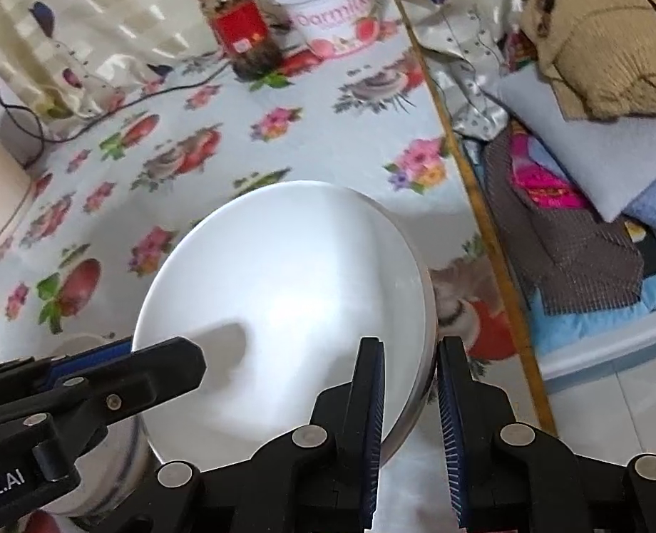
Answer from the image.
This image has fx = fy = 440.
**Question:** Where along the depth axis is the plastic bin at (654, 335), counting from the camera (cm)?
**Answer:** About 45.5 centimetres.

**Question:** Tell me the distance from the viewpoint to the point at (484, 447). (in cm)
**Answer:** The camera is 7.6 centimetres from the point at (484, 447).

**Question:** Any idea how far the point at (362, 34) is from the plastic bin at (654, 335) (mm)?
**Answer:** Approximately 528 millimetres.

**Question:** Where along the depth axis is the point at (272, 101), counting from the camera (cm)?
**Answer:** Maybe 44.3 centimetres.

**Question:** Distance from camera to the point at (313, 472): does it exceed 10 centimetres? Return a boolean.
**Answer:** false

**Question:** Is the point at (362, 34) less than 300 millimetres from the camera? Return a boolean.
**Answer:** false

